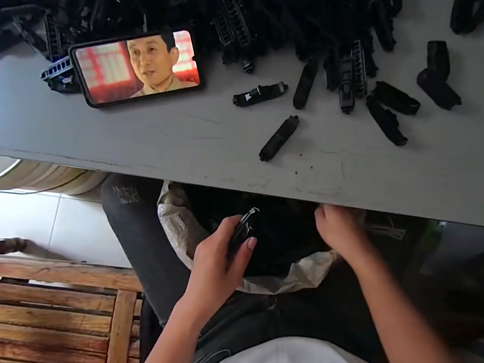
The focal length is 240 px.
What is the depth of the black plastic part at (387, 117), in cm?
33.1
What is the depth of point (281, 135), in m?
0.331
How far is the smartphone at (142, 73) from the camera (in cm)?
32.6
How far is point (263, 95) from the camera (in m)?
0.332
